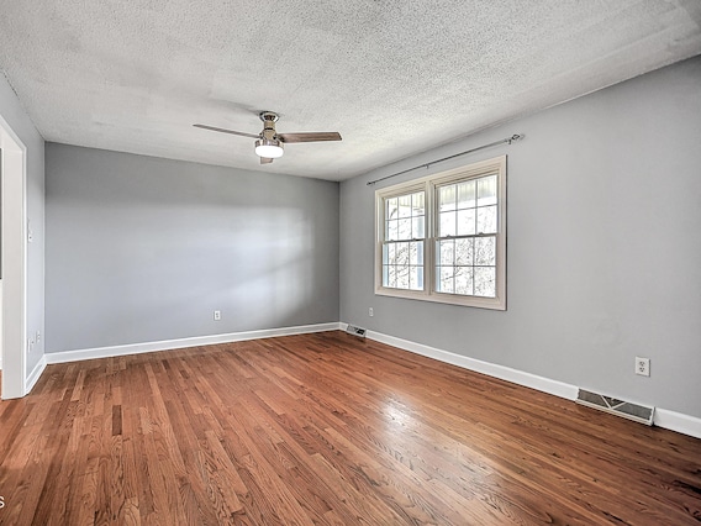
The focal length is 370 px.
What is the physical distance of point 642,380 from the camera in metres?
2.85

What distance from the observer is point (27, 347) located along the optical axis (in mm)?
3299

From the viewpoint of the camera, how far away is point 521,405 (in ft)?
10.2

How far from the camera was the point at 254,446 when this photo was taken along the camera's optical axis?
235 cm

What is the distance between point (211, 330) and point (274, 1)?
4316 millimetres

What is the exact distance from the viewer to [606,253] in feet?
10.0

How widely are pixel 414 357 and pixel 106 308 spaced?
387cm

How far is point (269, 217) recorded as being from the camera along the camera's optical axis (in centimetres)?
575

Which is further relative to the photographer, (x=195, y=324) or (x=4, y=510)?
(x=195, y=324)

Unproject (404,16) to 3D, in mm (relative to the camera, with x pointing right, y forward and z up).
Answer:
(299, 2112, 1390)

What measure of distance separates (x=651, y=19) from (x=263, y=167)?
447 cm

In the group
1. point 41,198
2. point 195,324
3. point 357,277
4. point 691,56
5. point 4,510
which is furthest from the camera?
point 357,277

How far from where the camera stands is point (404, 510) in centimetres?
176

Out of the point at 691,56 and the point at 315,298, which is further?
the point at 315,298

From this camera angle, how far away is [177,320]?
497 cm

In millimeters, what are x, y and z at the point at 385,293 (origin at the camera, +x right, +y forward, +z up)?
(498, 5393, -437)

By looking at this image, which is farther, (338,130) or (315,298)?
(315,298)

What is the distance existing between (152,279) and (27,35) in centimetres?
314

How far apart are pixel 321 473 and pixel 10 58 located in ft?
11.1

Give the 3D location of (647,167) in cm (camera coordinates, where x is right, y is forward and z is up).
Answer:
(218, 283, 70)

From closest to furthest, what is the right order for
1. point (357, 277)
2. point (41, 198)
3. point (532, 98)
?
point (532, 98) → point (41, 198) → point (357, 277)

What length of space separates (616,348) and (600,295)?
16.6 inches

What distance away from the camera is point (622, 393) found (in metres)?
2.95
